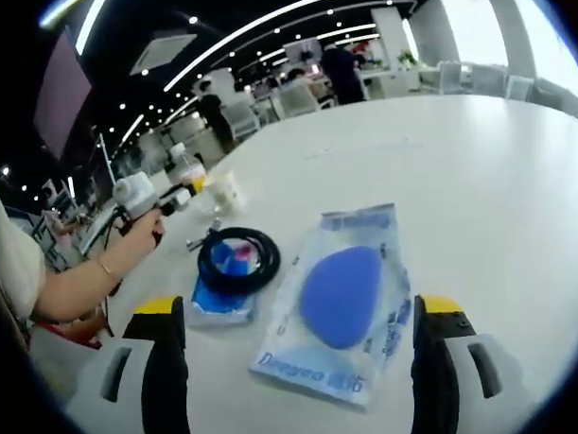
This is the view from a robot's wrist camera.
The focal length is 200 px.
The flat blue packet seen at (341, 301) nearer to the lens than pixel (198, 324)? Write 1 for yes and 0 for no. 1
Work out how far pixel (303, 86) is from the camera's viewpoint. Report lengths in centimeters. 203.1cm.
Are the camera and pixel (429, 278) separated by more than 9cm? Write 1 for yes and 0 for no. 1
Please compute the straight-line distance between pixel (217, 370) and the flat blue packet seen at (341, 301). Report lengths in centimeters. 15.5cm.
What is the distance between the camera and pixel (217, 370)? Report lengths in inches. 6.3in.
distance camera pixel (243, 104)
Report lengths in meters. 2.414m.
